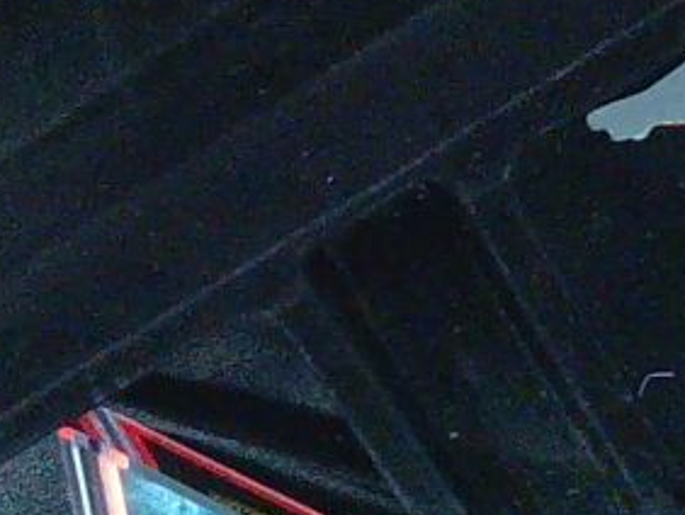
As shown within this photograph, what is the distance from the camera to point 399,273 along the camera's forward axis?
12.9 centimetres

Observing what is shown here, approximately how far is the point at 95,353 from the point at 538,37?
6.5 cm

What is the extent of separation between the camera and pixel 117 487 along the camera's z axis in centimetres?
12.5

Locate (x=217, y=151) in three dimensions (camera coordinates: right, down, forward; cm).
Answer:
(-1.6, -1.4, 12.2)

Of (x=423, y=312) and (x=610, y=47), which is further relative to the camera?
(x=423, y=312)

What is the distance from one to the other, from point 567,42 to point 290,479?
2.69 inches

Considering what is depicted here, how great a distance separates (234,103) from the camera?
0.123 meters

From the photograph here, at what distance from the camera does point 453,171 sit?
111 mm

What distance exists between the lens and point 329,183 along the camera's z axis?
0.114m

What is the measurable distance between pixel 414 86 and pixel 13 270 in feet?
0.191

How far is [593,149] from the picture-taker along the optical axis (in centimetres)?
12.7

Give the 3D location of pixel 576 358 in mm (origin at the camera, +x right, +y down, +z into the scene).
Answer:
(30, 13, 130)

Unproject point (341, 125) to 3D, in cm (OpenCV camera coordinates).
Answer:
(0.0, -1.6, 11.8)

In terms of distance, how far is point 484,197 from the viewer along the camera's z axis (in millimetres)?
125

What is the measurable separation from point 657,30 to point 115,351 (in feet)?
0.238

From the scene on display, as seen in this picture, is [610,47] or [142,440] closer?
[610,47]

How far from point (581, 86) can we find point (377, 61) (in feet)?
0.083

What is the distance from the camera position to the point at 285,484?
134mm

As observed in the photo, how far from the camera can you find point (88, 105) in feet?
0.405

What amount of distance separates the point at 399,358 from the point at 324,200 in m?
0.029
